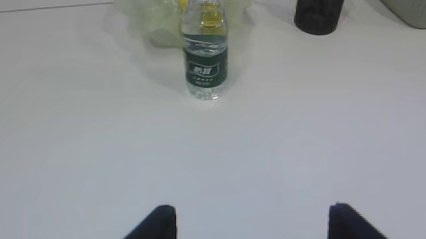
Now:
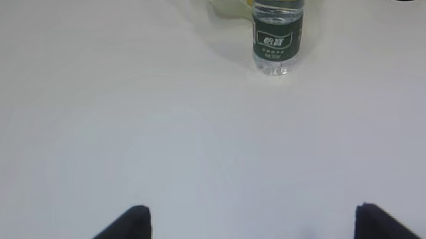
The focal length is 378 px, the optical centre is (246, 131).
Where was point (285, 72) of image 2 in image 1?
[215, 96]
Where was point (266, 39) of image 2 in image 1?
[196, 69]
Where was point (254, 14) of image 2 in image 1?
[184, 46]
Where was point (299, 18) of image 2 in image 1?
[224, 51]
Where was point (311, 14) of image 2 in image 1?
[238, 45]
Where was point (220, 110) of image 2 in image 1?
[155, 133]
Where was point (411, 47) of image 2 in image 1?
[324, 74]
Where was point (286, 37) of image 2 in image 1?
[214, 67]
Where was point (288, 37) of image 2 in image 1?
[215, 67]
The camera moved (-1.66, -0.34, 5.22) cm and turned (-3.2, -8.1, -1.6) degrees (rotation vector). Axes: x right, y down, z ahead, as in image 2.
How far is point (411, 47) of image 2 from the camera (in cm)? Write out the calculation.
In image 1: (324, 74)
Lens distortion: small
Without the rotation = (324, 74) rotated by (3.2, 8.1, 1.6) degrees = (385, 52)
Disparity in x = 385 - 411 = -26 px
Pixels from centre = 385 - 246 = 139 px
Depth = (focal length * move right - pixels from centre * move ahead) / disparity = (378 * (-1.66) - 139 * 5.22) / (-26) = (-627.48 - 725.58) / (-26) = -1353.06 / (-26) = 52.0 cm
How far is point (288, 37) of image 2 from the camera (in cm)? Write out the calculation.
In image 1: (215, 67)
Lens distortion: small
Without the rotation = (215, 67) rotated by (3.2, 8.1, 1.6) degrees = (271, 45)
Disparity in x = 271 - 288 = -17 px
Pixels from centre = 271 - 246 = 25 px
Depth = (focal length * move right - pixels from centre * move ahead) / disparity = (378 * (-1.66) - 25 * 5.22) / (-17) = (-627.48 - 130.5) / (-17) = -757.98 / (-17) = 44.6 cm
